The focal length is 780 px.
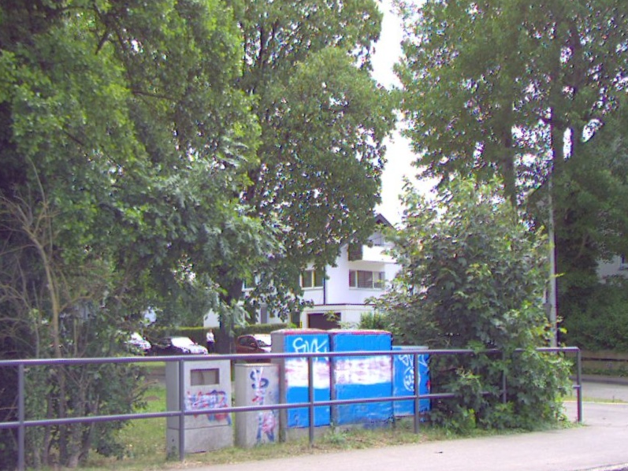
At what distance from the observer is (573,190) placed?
2898cm

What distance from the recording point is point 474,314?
1222 cm

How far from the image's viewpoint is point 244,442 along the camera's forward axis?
9.40m

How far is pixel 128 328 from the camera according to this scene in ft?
29.4

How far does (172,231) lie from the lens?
891 cm

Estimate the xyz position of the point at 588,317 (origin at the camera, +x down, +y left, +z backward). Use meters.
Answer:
(2.87, -9.48, -29.58)

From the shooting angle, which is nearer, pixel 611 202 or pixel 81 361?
pixel 81 361

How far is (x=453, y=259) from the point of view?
41.3 feet

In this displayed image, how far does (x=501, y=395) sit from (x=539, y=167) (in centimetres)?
2084

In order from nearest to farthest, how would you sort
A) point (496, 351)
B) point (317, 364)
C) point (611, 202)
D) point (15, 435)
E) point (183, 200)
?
point (15, 435) → point (183, 200) → point (317, 364) → point (496, 351) → point (611, 202)

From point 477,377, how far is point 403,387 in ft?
4.82

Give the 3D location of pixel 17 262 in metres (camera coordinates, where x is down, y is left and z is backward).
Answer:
(0.32, 3.96, -9.94)

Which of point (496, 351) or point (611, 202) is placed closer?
point (496, 351)

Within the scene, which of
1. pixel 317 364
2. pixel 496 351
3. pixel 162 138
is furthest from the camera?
pixel 496 351

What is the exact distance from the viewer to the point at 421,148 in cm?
3797

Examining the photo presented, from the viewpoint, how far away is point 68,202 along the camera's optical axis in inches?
322

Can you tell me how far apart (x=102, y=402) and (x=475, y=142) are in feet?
111

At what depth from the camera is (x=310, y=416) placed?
10.4m

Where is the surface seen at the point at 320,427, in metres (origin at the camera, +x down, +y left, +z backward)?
(2.44, -0.08, -10.35)

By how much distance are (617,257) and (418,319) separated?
2762 centimetres

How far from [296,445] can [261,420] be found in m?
0.73

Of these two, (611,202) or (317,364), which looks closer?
(317,364)

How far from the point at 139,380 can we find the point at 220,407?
1.08 metres
